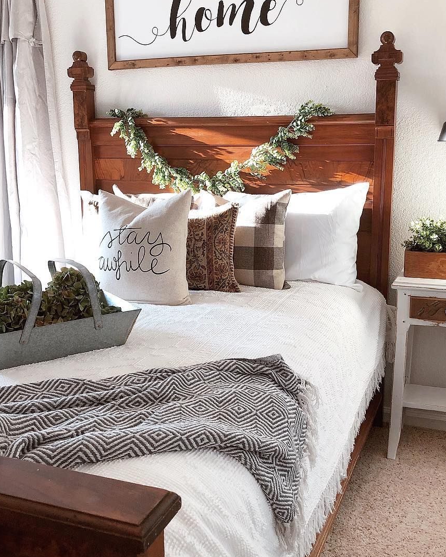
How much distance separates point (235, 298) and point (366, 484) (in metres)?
0.86

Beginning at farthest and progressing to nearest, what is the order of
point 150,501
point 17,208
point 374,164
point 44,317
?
point 17,208 → point 374,164 → point 44,317 → point 150,501

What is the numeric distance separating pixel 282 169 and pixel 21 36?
146 centimetres

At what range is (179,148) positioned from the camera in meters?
2.94

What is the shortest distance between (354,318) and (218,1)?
158cm

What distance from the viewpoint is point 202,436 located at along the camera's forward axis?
1.20 m

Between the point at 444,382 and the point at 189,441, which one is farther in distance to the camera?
the point at 444,382

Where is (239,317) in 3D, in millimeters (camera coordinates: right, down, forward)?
(56, 128, 2041)

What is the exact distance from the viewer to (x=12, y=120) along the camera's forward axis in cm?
313

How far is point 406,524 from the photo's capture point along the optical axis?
2088 millimetres

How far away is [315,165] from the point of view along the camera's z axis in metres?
2.71

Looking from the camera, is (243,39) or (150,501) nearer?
(150,501)

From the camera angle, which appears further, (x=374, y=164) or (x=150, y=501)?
(x=374, y=164)

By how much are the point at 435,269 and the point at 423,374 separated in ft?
1.97

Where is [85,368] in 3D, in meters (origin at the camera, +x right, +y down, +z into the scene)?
(-0.35, 0.23, 1.58)

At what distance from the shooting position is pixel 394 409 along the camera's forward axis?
2501mm

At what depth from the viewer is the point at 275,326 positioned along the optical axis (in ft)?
6.41

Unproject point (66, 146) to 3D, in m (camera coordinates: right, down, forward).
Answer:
(-0.82, -0.70, 3.23)

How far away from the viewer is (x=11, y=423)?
119 centimetres

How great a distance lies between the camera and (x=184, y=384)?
1.42 metres

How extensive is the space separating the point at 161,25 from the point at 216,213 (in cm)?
109

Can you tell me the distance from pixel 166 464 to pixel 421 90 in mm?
2019

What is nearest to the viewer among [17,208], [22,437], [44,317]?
[22,437]
